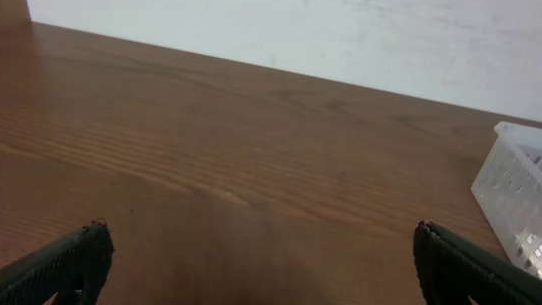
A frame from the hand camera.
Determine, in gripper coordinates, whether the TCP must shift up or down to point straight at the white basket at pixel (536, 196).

Down.

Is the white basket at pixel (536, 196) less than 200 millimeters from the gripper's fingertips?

No.

